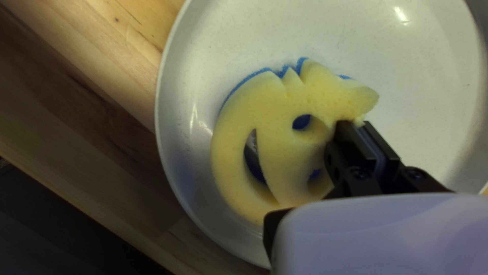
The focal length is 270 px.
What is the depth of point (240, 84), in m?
0.18
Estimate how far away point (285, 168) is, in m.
0.16
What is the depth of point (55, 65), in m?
0.17
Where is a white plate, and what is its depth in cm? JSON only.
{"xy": [427, 96], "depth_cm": 19.9}
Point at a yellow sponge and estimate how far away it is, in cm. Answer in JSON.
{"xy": [277, 110], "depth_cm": 15.1}
